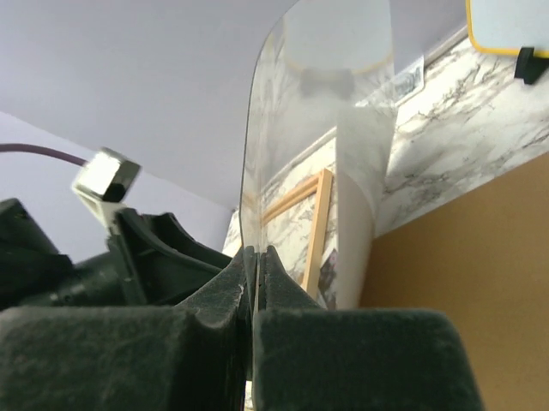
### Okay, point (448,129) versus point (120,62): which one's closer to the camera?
point (448,129)

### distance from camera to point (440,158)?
433mm

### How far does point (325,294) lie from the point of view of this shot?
507mm

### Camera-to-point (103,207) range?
263mm

